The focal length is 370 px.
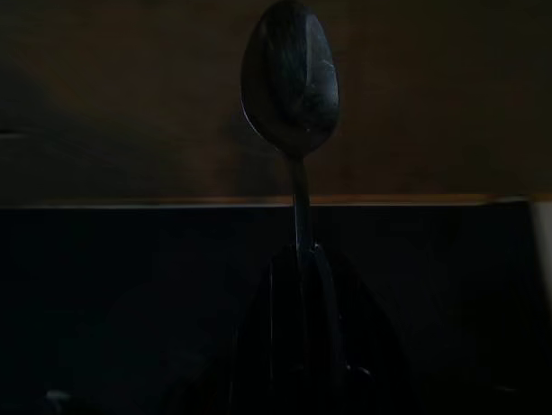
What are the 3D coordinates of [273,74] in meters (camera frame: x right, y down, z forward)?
(-0.001, -0.047, 0.128)

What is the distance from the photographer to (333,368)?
0.221 ft

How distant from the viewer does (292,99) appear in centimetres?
12.7

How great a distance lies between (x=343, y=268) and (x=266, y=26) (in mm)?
90

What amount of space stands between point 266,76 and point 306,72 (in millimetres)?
14

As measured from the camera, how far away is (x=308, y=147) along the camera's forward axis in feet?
0.426

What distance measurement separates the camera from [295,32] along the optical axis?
127 mm

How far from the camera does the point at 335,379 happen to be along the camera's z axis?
2.60 inches

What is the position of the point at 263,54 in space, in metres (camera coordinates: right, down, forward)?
(-0.005, -0.054, 0.128)

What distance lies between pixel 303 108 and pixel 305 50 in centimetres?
2.0

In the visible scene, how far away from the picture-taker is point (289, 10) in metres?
0.129

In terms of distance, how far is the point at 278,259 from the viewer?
0.318ft

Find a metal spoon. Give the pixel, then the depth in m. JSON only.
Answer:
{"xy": [290, 69], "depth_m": 0.127}

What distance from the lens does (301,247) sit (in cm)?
10.1

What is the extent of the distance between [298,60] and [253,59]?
0.016m
